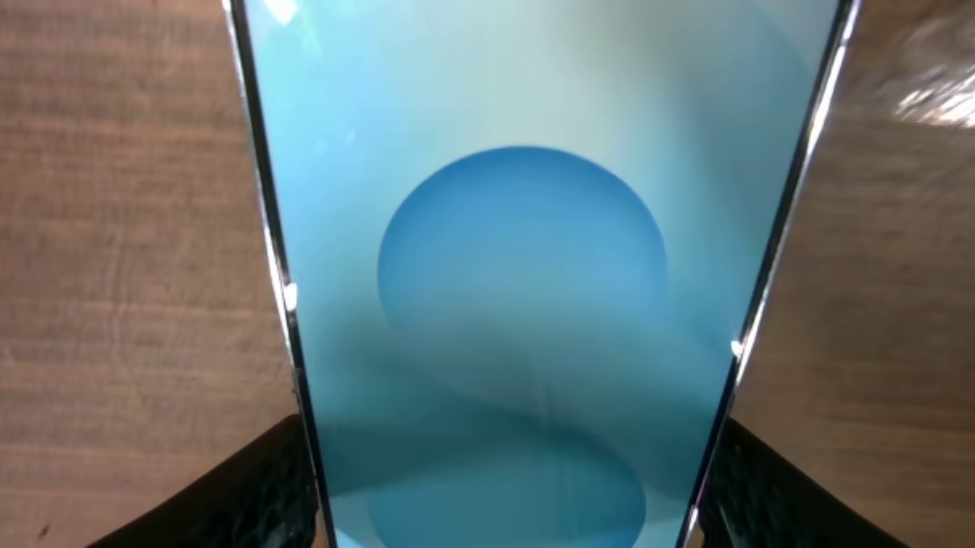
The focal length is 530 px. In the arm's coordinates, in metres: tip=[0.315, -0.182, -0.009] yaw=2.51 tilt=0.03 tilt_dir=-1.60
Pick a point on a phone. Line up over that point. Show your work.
Phone: at (535, 128)
Spot straight below the gripper: (504, 444)
Gap right in the picture ≈ 0.003 m
Gap up in the picture ≈ 0.058 m
Picture right, in the arm's axes = (cos(yaw), sin(yaw)) = (cos(2.51), sin(2.51)) = (-0.807, 0.590)
Picture up, in the arm's axes = (-sin(yaw), cos(yaw)) = (-0.590, -0.807)
Move = gap right · picture right + gap up · picture up = 0.003 · (-0.807, 0.590) + 0.058 · (-0.590, -0.807) = (-0.037, -0.045) m
Goal = tip + move = (0.315, -0.182) + (-0.037, -0.045) = (0.278, -0.227) m
Length of the move = √((-0.037)² + (-0.045)²) = 0.058 m
Already lined up (within 0.02 m)? 0.058 ≥ 0.02, so no
